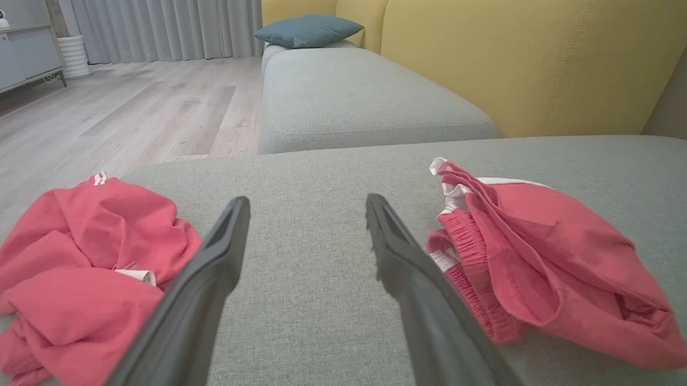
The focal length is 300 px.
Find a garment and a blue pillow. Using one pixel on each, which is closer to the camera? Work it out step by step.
Garment: at (541, 265), depth ≈ 17.1 cm
Blue pillow: at (310, 31), depth ≈ 160.7 cm
Compare the depths: 17.1 < 160.7
Closer to the camera: garment
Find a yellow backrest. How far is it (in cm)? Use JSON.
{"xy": [547, 35], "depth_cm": 59.6}
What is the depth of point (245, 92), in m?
2.200
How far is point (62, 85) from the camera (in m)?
2.533
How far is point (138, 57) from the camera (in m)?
3.424
